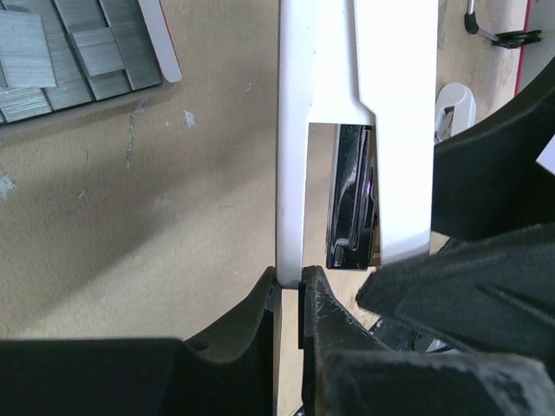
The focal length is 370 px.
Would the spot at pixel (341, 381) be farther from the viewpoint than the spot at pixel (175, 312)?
Nope.
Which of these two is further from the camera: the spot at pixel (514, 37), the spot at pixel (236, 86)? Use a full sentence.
Comparing how far the spot at pixel (514, 37) and the spot at pixel (236, 86) are from the camera, the farther is the spot at pixel (514, 37).
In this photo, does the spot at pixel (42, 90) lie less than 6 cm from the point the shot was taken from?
Nope.
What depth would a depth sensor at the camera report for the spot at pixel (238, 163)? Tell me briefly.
The depth of the spot at pixel (238, 163) is 19.4 cm.
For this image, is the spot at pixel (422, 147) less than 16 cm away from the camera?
Yep.
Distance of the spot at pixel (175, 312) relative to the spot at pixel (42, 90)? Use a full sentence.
Taking depth into account, the spot at pixel (42, 90) and the spot at pixel (175, 312) are 10.9 cm apart.
